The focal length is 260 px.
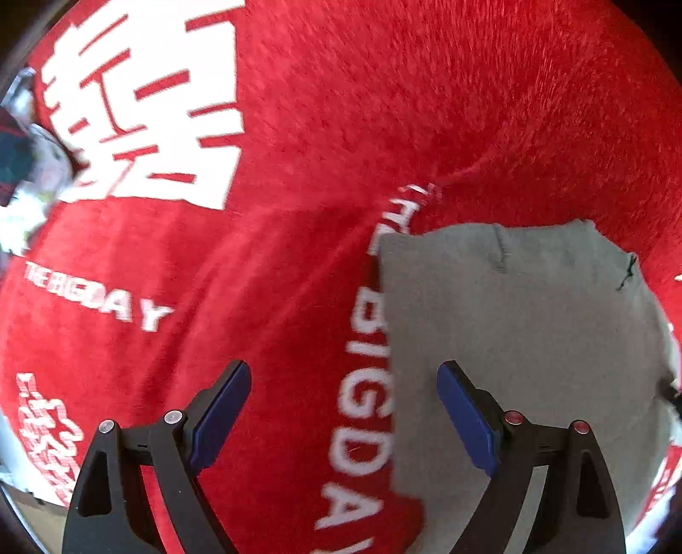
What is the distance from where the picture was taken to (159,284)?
18.4 centimetres

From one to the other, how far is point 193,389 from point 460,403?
0.167m

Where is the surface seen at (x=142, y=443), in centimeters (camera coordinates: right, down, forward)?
(-6.4, 4.9, 5.5)

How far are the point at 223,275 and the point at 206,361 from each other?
0.224ft

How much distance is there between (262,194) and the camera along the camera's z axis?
22.6 centimetres

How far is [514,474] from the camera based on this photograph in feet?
0.148

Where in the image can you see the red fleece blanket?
(383,106)

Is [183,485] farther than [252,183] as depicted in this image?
No

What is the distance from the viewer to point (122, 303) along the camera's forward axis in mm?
173

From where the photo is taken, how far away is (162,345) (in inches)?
6.50

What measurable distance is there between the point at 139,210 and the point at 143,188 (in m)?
0.036

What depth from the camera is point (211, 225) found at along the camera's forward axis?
0.690ft

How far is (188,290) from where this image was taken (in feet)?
0.606

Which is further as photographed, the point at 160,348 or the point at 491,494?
the point at 160,348

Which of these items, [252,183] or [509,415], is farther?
[252,183]

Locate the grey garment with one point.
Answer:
(524, 324)

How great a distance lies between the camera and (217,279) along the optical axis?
0.190m

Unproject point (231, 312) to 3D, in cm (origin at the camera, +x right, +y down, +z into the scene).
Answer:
(-8.0, 1.6, 17.7)

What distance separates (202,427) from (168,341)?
13.1cm
